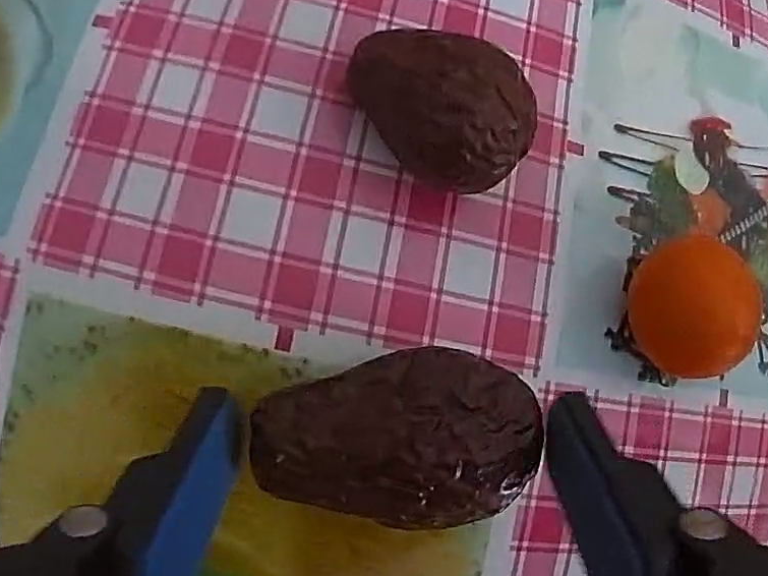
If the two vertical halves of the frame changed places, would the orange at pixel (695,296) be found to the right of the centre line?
no
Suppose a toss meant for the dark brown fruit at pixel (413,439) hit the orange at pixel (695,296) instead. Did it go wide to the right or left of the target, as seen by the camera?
right
